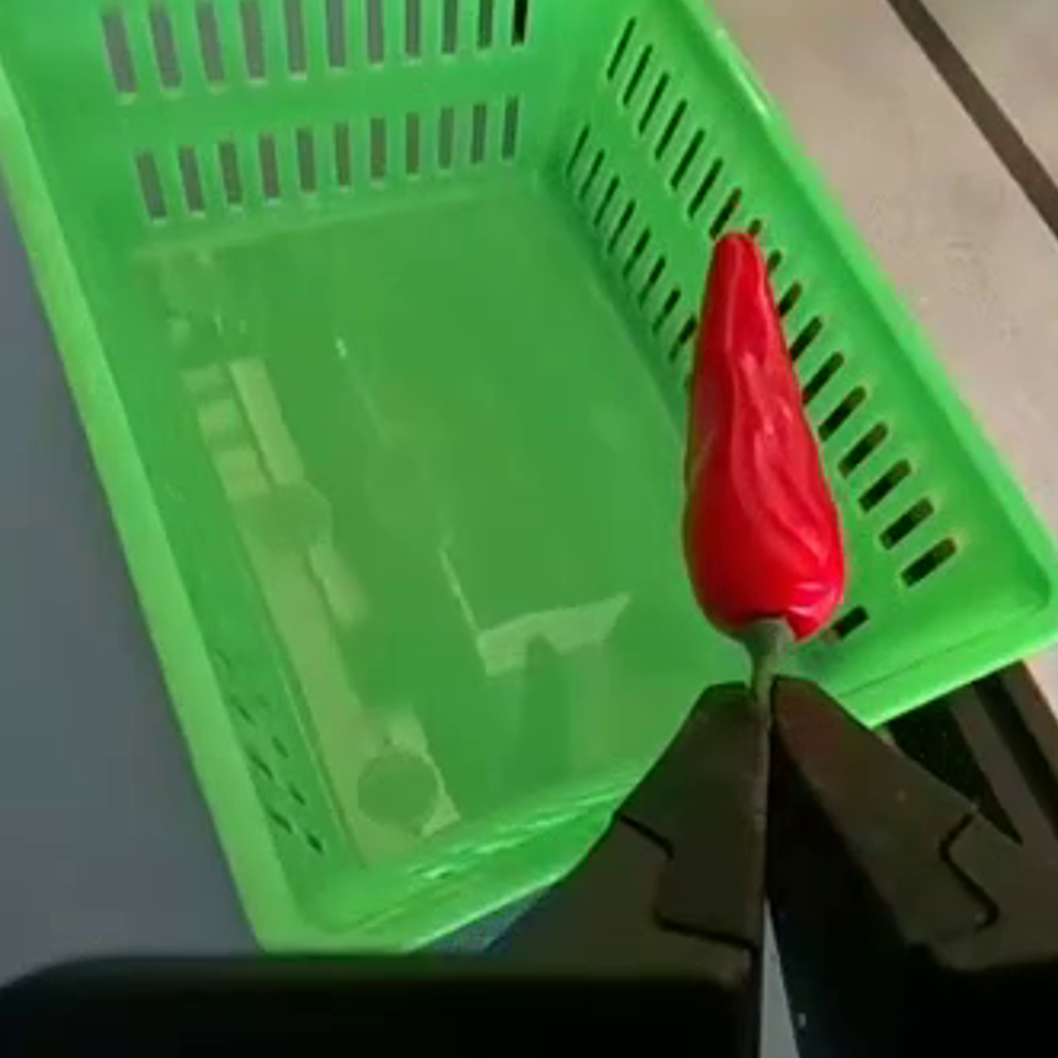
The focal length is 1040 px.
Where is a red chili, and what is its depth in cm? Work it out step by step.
Pixel: (762, 538)
Opposite edges: (687, 456), (808, 426)
Size in pixels = sqrt((808 - 687)^2 + (456 - 426)^2) = 125 px
Real size ≈ 1.4 cm
Distance from the camera = focal length * real size / size in pixels = 1040 * 1.4 / 125 = 11.6 cm
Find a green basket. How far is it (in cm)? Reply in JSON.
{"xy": [378, 196], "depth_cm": 21.2}
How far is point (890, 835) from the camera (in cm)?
7.2
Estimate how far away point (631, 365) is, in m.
0.212
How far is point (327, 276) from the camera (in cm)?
20.3
